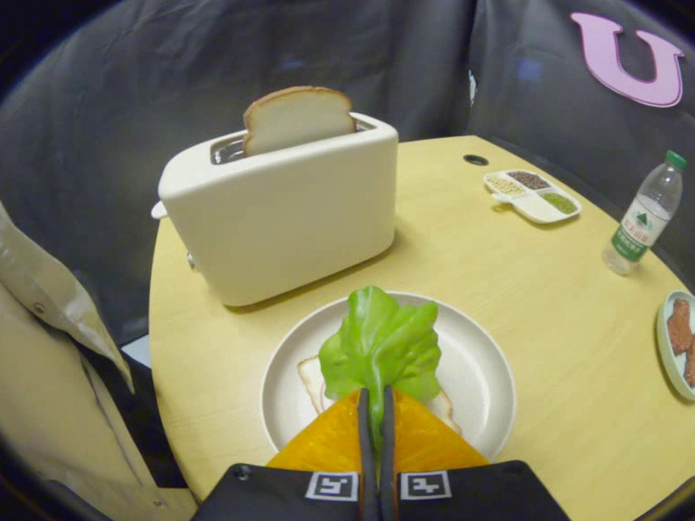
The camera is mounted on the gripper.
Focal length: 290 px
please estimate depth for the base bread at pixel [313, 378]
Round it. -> Its depth is about 21 centimeters.
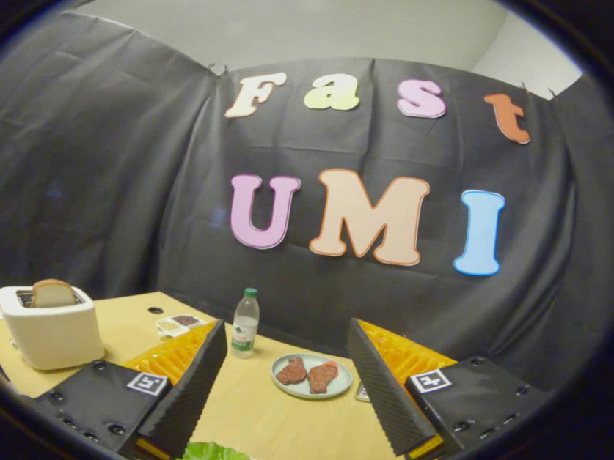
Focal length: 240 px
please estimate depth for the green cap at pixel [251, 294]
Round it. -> Its depth is about 55 centimeters.
